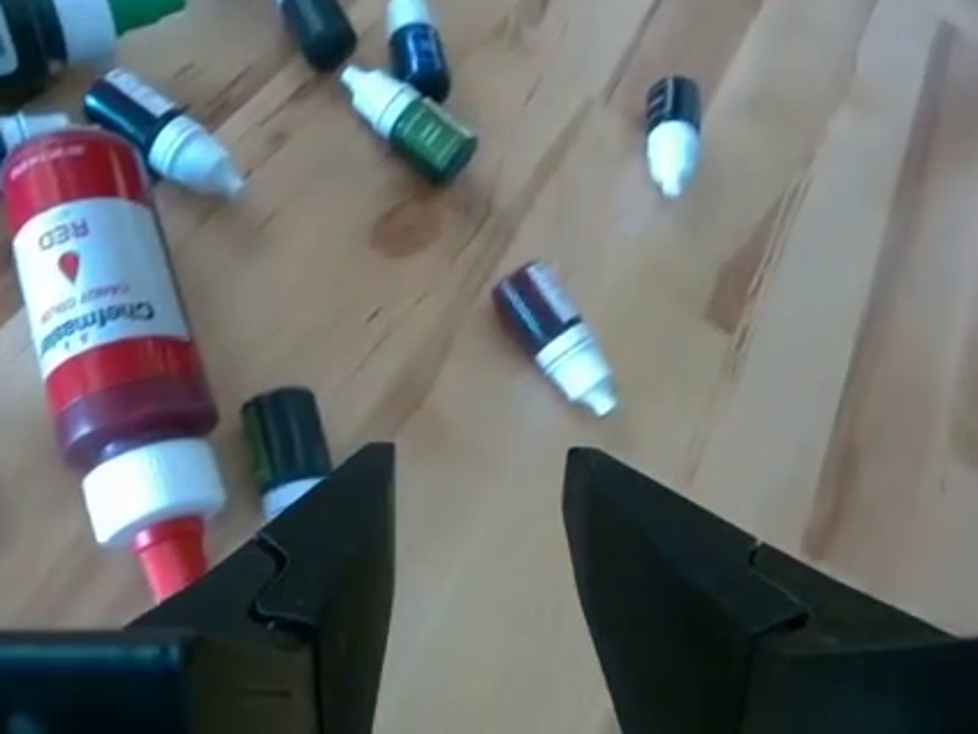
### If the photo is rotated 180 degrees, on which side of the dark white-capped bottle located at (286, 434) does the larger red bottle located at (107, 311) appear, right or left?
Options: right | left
right

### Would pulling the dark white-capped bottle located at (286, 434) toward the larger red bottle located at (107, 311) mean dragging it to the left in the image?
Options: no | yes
yes

